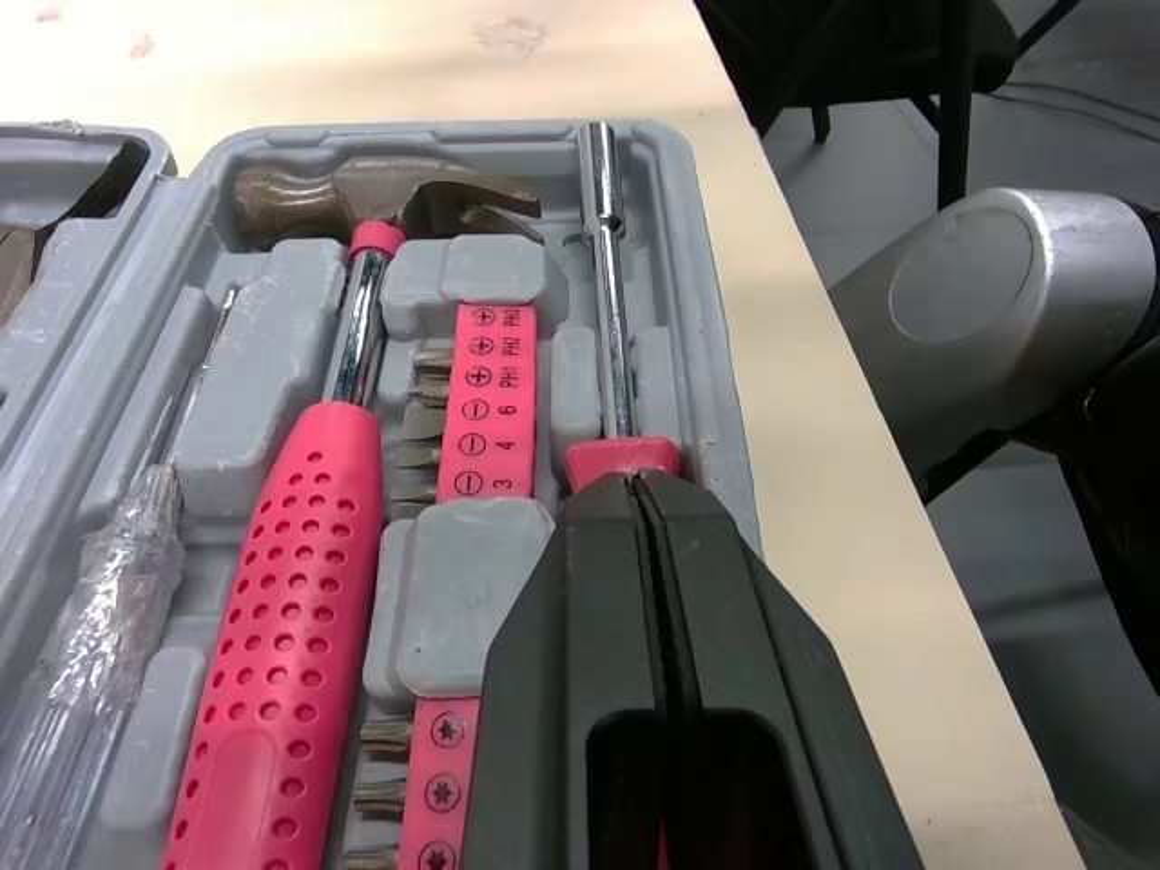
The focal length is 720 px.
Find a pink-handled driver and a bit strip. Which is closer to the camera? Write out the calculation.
Pink-handled driver: at (602, 272), depth ≈ 14.0 cm
Bit strip: at (486, 397), depth ≈ 12.0 cm
Compare the depths: 12.0 < 14.0
Closer: bit strip
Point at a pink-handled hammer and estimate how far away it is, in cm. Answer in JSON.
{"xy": [298, 617], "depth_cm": 9.9}
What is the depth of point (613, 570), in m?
0.07
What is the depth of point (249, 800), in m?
0.09
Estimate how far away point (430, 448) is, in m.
0.12
